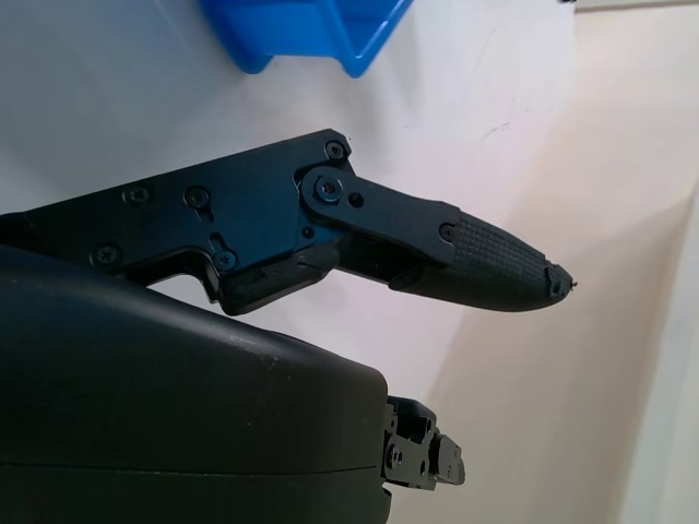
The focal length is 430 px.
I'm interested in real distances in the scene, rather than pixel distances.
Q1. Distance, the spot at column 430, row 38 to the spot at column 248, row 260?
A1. Around 14.8 in, point to point.

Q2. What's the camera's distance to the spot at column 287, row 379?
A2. Looks like 2.7 in.

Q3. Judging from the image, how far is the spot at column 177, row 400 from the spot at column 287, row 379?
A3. That's roughly 0.7 in.

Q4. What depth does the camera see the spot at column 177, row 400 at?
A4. It's 2.3 in away.

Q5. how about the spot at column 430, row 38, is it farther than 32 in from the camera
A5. no

